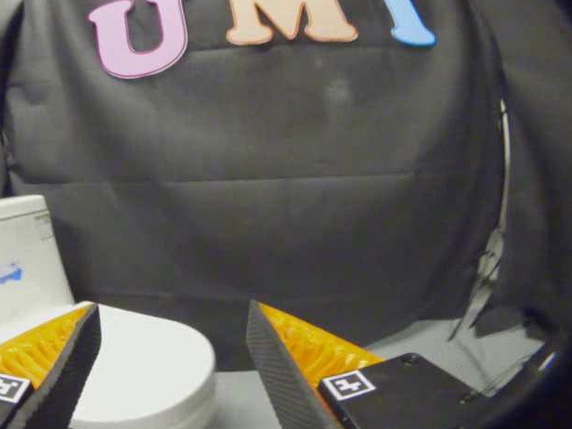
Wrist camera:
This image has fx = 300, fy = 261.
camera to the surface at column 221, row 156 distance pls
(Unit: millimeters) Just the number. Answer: 686
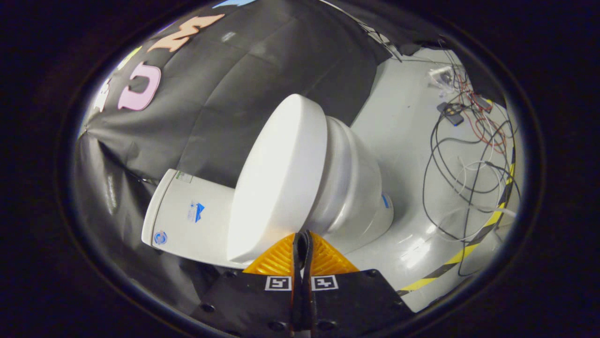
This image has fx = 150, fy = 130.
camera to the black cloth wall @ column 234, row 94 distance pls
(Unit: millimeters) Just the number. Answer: 482
